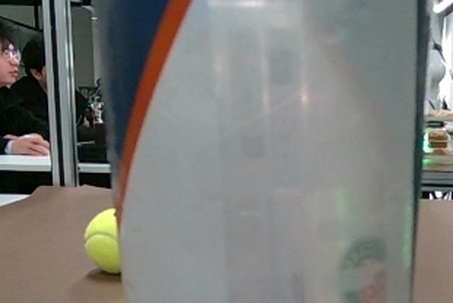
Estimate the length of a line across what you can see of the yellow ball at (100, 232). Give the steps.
Physical size ≈ 6.0 cm
Endpoints: (99, 212), (104, 270)
Apparent size = √((104 − 99)² + (270 − 212)²) = 58 px
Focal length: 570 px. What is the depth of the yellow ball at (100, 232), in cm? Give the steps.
Depth = focal length × physical size ÷ apparent size = 570 × 6.0 ÷ 58 = 59.0 cm
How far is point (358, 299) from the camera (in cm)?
10.5
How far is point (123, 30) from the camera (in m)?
0.10
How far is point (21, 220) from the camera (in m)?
0.85
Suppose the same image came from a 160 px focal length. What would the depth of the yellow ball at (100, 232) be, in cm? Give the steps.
Depth = focal length × physical size ÷ apparent size = 160 × 6.0 ÷ 58 = 16.6 cm
